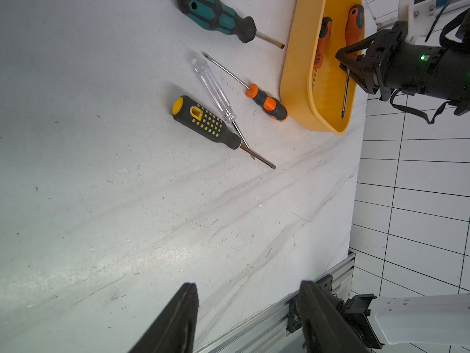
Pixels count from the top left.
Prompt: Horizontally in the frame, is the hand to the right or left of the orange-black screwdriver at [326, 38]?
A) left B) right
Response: A

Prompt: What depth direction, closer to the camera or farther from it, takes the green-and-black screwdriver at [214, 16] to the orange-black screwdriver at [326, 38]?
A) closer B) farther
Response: B

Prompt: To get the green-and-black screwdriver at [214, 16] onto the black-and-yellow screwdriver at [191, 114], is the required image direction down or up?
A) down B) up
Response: A

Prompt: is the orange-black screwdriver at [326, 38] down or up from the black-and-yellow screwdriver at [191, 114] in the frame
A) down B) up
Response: B

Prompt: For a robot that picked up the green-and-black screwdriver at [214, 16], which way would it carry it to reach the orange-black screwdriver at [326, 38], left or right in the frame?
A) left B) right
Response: B

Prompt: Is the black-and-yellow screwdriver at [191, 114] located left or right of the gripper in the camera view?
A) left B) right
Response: A

